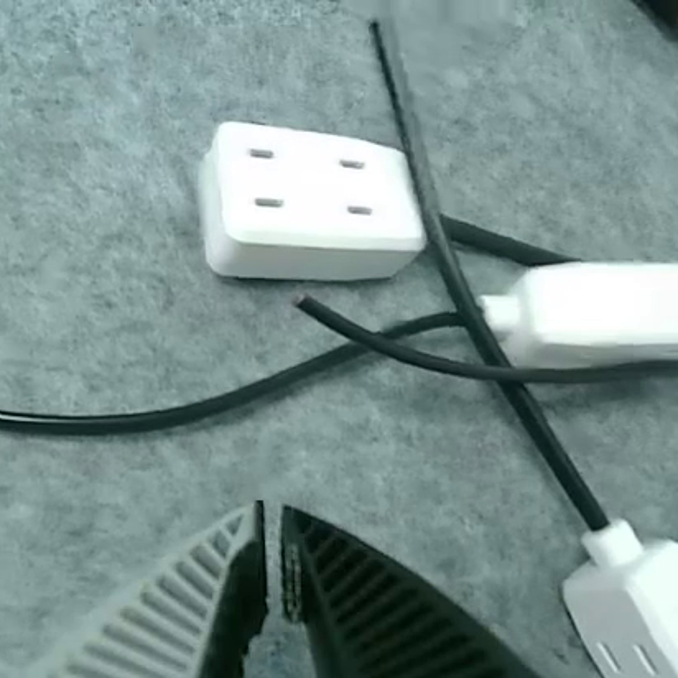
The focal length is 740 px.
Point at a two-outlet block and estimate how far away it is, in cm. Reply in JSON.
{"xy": [313, 204], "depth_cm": 16.0}
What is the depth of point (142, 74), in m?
0.179
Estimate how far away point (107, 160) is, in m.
0.170
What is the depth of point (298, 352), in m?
0.171
